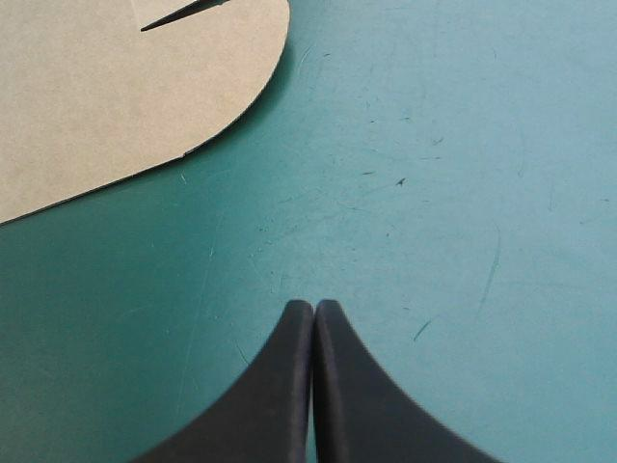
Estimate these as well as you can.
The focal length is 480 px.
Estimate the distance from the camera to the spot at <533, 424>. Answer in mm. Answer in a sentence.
The estimated depth of the spot at <533, 424> from the camera is 202 mm.
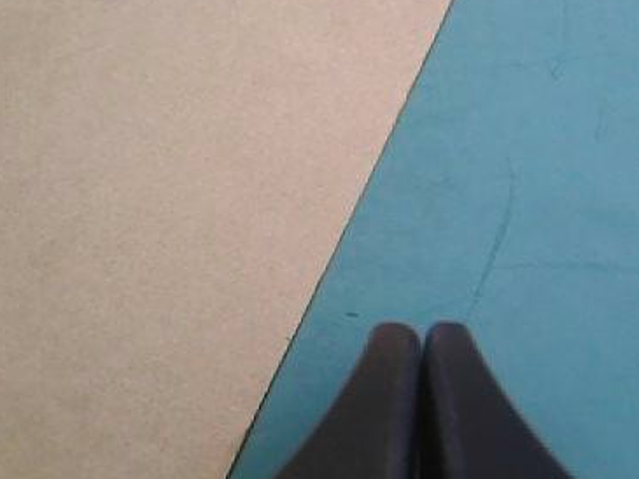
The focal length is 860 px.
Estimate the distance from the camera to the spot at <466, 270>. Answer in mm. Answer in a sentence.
The estimated depth of the spot at <466, 270> from the camera is 247 mm.
